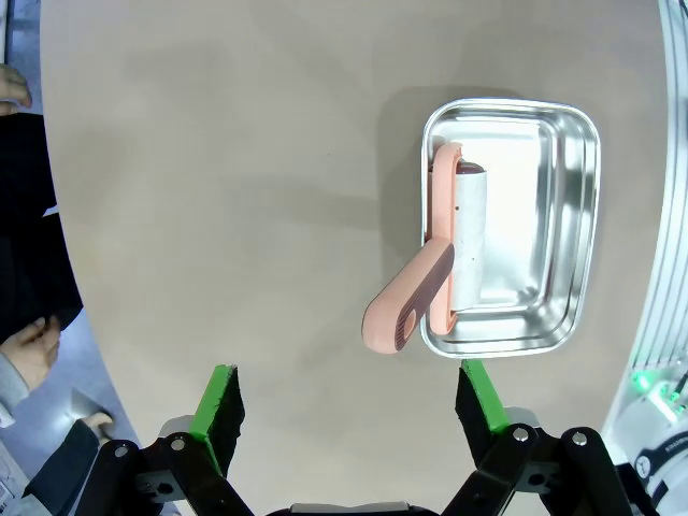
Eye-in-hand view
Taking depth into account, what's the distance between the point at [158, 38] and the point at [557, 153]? about 13.3 in
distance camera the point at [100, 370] about 58.7 in
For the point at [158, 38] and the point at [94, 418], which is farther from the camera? the point at [94, 418]
